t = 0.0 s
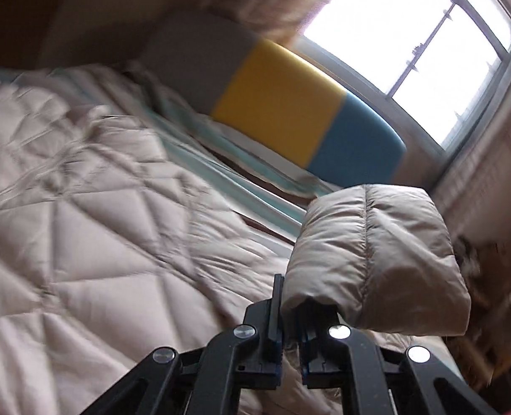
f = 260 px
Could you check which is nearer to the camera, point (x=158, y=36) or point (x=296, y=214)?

point (x=296, y=214)

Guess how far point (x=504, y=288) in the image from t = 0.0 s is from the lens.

104.2cm

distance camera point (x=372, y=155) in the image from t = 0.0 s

94.5cm

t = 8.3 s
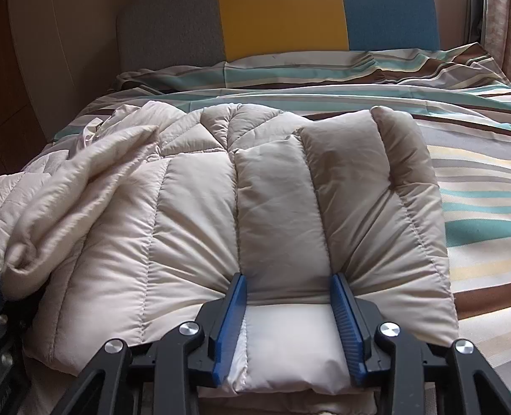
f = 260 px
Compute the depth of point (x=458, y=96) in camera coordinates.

40.5cm

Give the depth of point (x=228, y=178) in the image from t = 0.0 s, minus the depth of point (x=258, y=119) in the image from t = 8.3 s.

32.8cm

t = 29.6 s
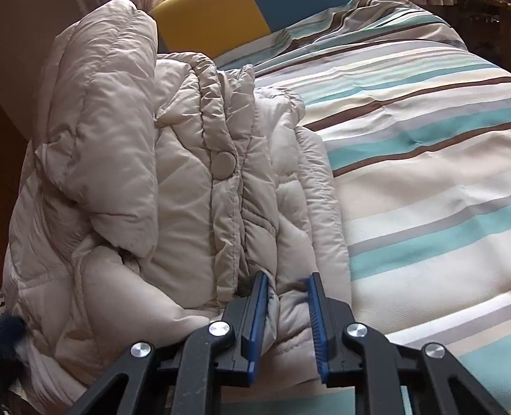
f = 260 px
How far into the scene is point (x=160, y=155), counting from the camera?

11.6cm

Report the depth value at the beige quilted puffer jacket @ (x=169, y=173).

11.6cm

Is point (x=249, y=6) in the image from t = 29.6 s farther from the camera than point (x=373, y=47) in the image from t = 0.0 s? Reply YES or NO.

NO

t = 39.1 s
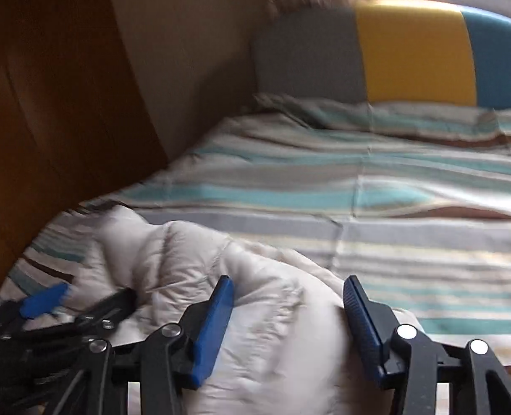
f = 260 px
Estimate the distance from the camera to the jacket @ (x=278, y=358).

8.8cm

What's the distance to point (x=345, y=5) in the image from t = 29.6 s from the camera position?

71.3cm

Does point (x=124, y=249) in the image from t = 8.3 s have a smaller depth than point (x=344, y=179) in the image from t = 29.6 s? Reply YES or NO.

YES

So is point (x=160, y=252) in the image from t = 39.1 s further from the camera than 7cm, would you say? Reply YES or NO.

YES

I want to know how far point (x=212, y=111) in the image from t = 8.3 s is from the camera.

23.3cm

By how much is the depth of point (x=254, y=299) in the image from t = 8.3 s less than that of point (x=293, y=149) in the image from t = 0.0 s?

77.9cm

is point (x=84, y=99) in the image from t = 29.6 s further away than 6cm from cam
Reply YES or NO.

YES

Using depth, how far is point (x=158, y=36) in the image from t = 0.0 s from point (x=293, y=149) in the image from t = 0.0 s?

66.1cm

